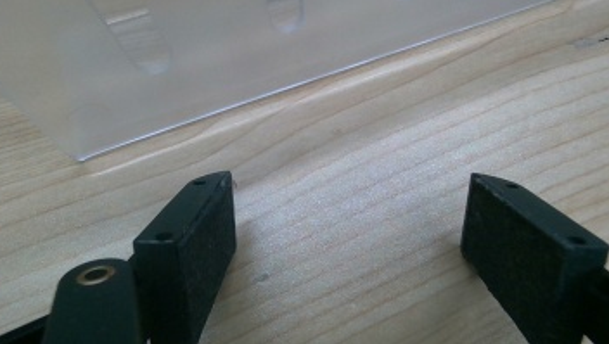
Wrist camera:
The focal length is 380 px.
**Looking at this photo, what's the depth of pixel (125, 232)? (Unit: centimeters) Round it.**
Depth: 15 cm.

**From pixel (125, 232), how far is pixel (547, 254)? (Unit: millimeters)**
Roughly 143 mm in a straight line.

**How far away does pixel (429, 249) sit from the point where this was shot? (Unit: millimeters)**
The depth is 146 mm.

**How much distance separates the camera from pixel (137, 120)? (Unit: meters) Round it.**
0.16 m from the camera.

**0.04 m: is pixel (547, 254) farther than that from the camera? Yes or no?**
Yes.

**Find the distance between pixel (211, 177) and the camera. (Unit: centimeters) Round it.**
The depth is 11 cm.

